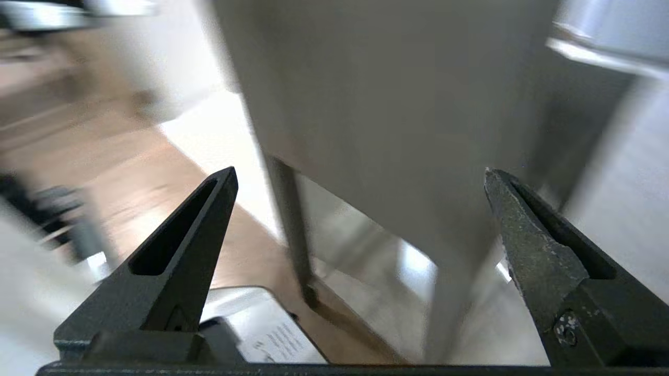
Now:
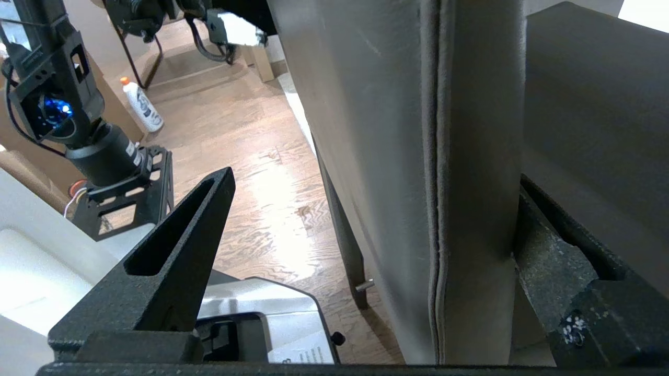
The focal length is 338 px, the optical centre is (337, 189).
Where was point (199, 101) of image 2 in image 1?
[51, 147]
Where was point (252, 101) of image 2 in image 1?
[121, 136]
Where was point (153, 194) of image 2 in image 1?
[83, 230]
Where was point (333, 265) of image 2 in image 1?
[260, 268]
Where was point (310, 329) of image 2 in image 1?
[266, 315]
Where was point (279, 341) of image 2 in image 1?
[241, 336]
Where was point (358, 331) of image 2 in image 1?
[300, 315]
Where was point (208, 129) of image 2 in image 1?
[75, 175]
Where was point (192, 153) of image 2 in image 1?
hidden
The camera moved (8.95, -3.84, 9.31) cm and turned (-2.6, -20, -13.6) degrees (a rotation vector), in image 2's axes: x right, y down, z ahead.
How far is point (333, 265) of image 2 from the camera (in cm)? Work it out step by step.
Match in image 1: (260, 268)
Lens distortion: small
With the camera's turn undone = (260, 268) rotated by (2.6, 20, 13.6) degrees = (364, 244)
Parallax in x = 364 - 333 = 31 px
Pixels from centre = 364 - 337 = 27 px
Depth = (focal length × move right - pixels from centre × move ahead) / parallax = (338 × 8.95 - 27 × 9.31) / 31 = (3025.1 - 251.37) / 31 = 2773.73 / 31 = 89.5 cm
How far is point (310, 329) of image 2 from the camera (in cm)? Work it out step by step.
Match in image 1: (266, 315)
Lens distortion: small
With the camera's turn undone = (266, 315) rotated by (2.6, 20, 13.6) degrees = (360, 289)
Parallax in x = 360 - 310 = 50 px
Pixels from centre = 360 - 337 = 23 px
Depth = (focal length × move right - pixels from centre × move ahead) / parallax = (338 × 8.95 - 23 × 9.31) / 50 = (3025.1 - 214.13) / 50 = 2810.97 / 50 = 56.2 cm
